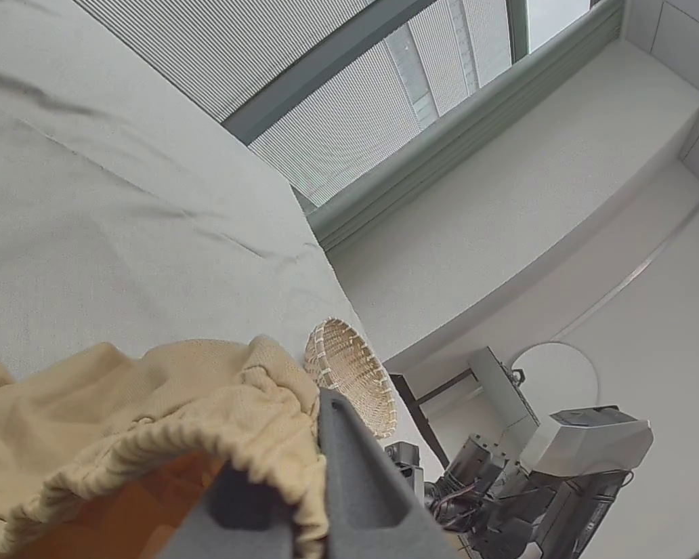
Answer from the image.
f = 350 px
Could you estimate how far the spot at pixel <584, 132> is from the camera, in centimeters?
About 190.5 centimeters from the camera.
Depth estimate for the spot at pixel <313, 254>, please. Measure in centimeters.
It's roughly 132.8 centimeters from the lens.
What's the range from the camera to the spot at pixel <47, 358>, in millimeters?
261 millimeters from the camera.
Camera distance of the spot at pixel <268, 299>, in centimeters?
Looks like 76.9 centimeters.
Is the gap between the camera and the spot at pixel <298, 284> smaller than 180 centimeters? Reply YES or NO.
YES
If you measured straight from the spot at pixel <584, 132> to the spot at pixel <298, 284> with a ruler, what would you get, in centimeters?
Around 209.0 centimeters, point to point.
